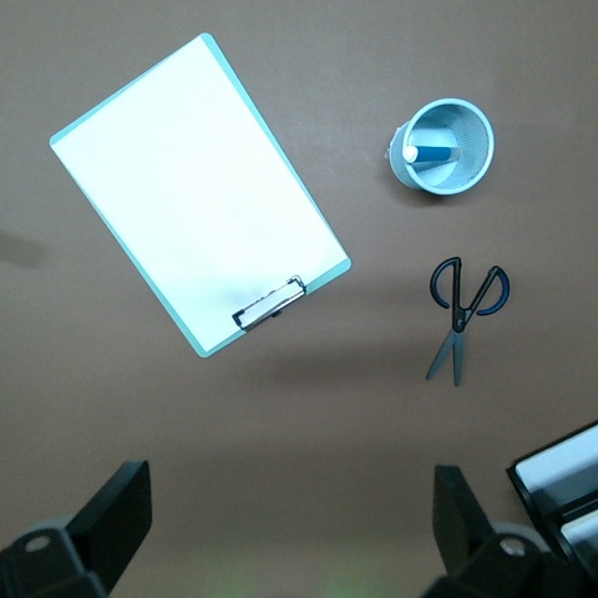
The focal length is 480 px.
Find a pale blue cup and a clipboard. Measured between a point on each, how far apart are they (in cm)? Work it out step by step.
Pale blue cup: at (442, 150), depth ~ 50.5 cm
Clipboard: at (177, 161), depth ~ 55.4 cm
Difference in the image plane ~ 29.4 cm
Depth difference = 55.4 - 50.5 = 4.9 cm
Distance = sqrt(difference in the image plane**2 + depth difference**2) = sqrt(29.4**2 + 4.9**2) = 29.8 cm
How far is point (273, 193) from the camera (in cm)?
56.4
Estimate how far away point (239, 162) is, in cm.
55.6
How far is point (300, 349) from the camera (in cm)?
60.5
